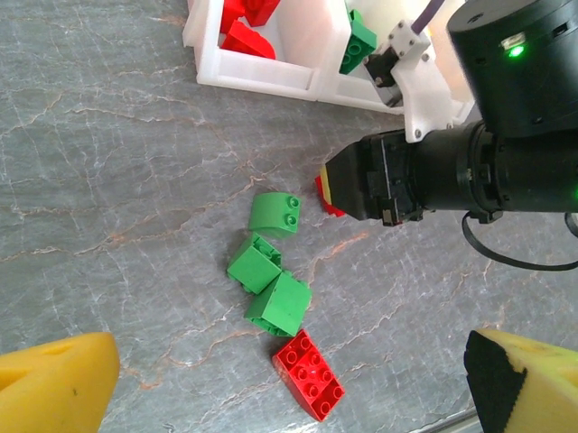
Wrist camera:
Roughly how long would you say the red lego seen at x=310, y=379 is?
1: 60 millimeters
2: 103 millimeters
1

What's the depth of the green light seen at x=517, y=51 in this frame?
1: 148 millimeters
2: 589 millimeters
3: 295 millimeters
1

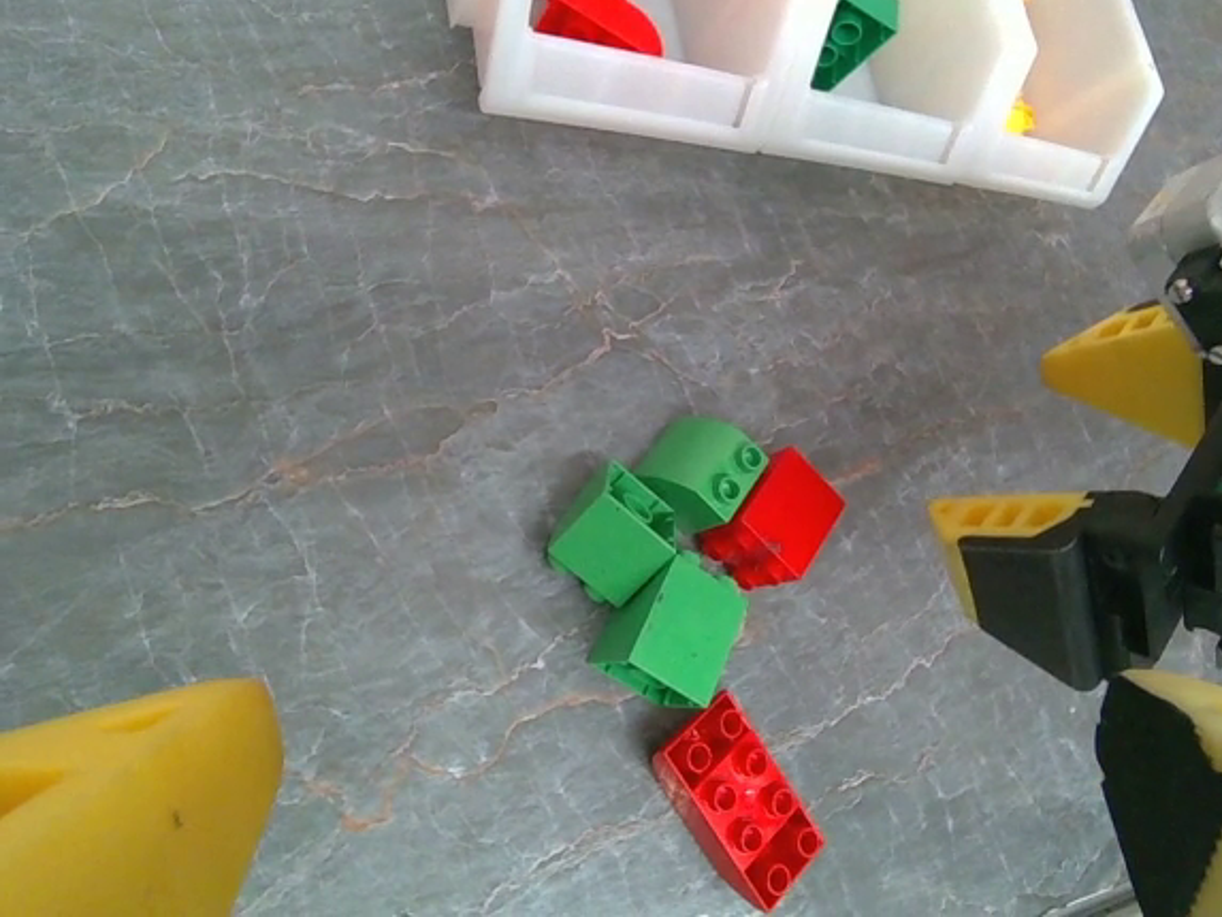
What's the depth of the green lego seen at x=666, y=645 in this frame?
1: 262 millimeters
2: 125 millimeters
1

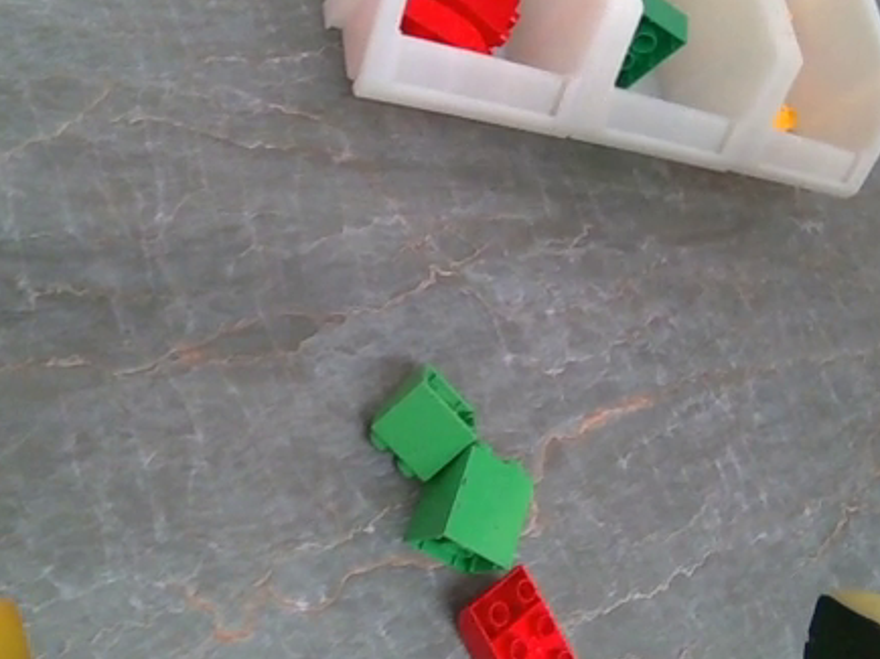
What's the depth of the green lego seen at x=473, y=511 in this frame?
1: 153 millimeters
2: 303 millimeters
2

